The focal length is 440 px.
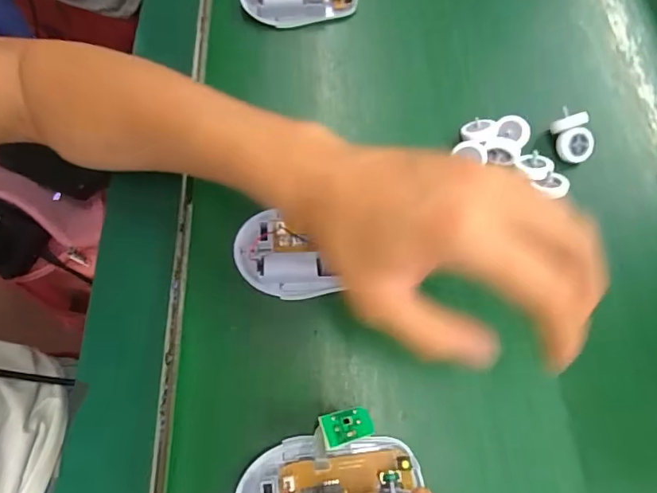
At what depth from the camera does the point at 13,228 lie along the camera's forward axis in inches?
21.63

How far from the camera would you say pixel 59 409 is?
0.380m

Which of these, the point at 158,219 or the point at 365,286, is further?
the point at 158,219

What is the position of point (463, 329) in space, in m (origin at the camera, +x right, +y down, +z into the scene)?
(0.057, 0.034, 0.199)

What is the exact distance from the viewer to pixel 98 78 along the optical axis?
0.247 meters

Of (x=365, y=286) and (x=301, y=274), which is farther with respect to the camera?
(x=301, y=274)

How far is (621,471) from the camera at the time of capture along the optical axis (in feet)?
1.654

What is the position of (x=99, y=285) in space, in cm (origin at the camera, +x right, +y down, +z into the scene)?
(-16.6, 2.7, 32.0)

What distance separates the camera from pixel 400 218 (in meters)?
0.177

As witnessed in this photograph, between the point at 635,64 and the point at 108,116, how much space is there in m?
0.382

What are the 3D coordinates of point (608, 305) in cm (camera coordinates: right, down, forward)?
(29.2, 5.9, 48.9)

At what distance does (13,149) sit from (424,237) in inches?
24.63

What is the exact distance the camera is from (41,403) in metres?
0.374

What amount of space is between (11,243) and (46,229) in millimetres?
45

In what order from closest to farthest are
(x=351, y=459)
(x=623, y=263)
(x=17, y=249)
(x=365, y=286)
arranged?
1. (x=365, y=286)
2. (x=351, y=459)
3. (x=623, y=263)
4. (x=17, y=249)

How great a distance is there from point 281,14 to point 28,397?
0.375 m

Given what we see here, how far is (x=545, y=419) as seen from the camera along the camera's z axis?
548 mm

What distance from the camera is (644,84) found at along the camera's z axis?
1.096 feet

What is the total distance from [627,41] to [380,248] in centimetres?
31.5

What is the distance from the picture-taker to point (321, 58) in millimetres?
341

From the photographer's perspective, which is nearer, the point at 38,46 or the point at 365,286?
the point at 365,286

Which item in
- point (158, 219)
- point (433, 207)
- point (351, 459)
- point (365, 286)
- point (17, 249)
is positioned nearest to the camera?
point (433, 207)

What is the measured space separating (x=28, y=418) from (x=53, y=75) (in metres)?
0.267
